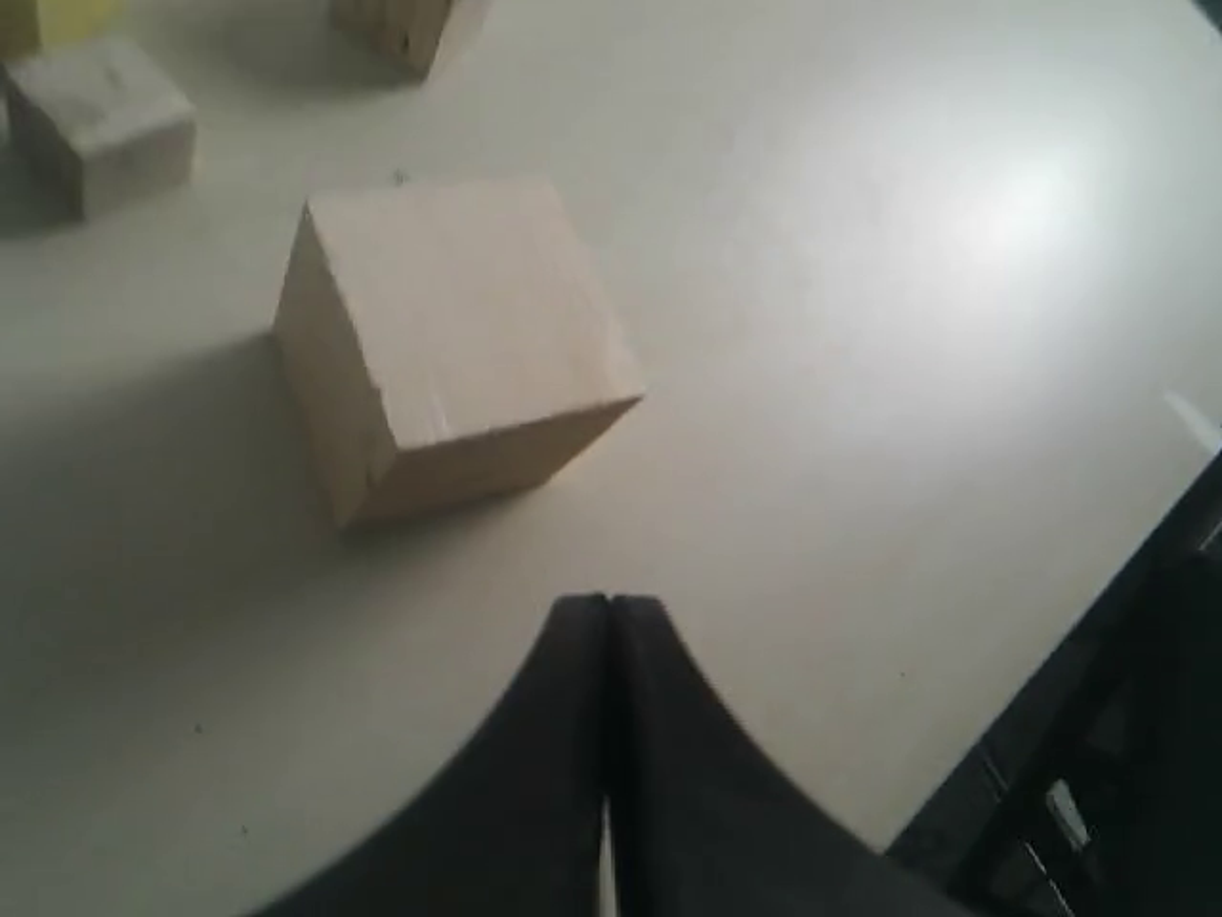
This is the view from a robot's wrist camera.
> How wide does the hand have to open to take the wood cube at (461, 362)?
10.7 cm wide.
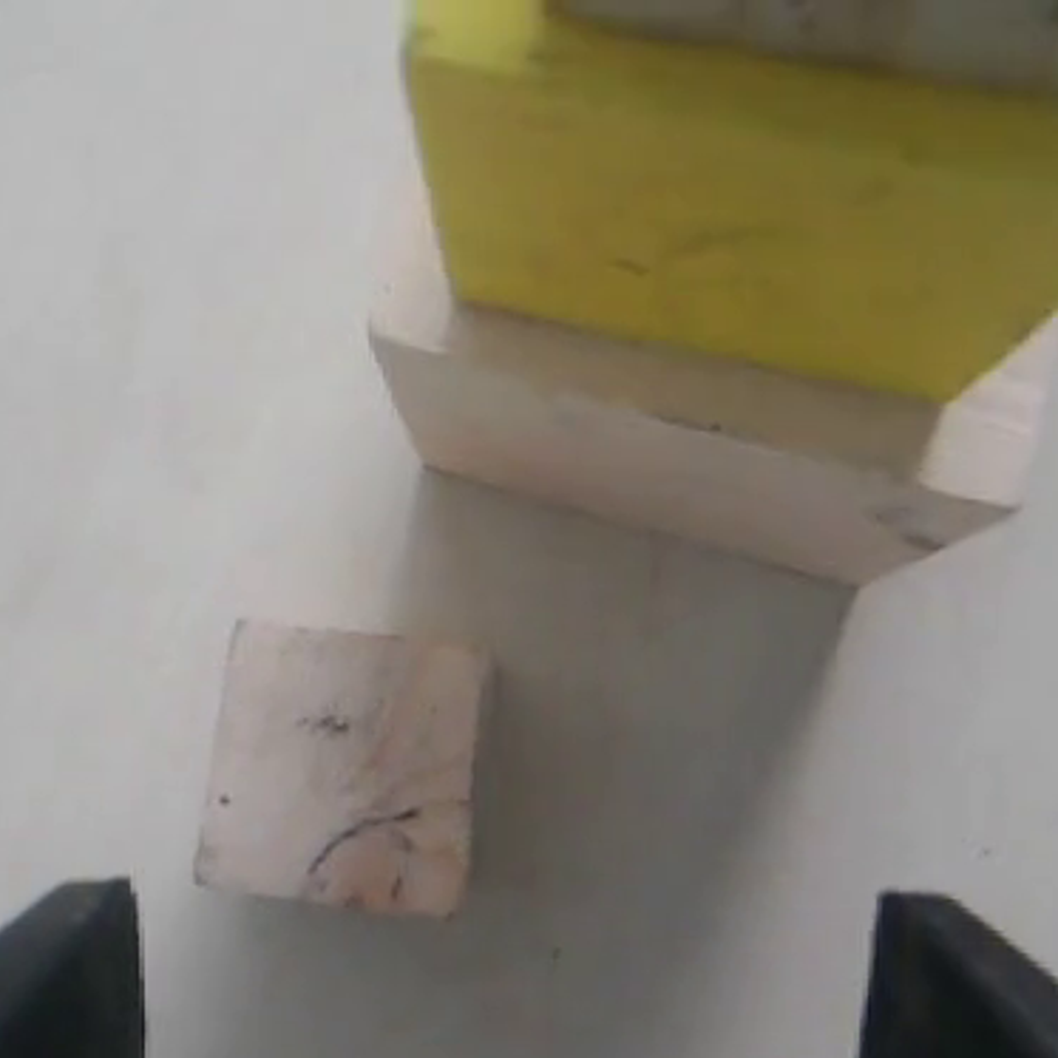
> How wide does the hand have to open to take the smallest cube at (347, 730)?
3.8 cm wide.
